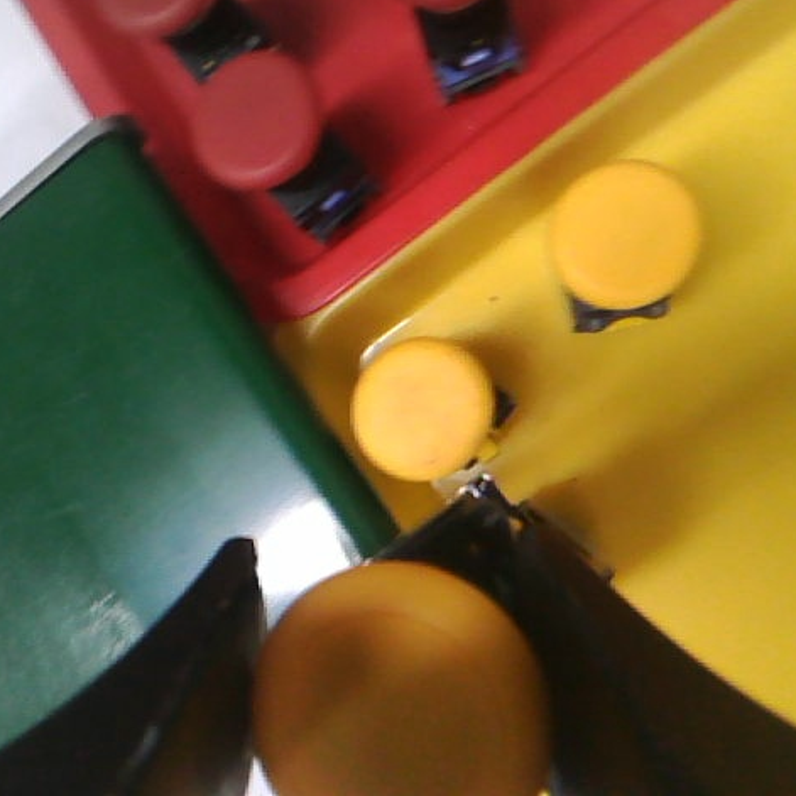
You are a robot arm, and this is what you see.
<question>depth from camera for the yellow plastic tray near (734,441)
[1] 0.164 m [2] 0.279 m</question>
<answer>2</answer>
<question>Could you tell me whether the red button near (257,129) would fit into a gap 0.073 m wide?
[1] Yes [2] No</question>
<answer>1</answer>
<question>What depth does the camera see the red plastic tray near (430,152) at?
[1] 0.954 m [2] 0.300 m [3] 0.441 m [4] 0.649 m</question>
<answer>2</answer>
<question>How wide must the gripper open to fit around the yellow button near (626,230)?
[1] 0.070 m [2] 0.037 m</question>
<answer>2</answer>
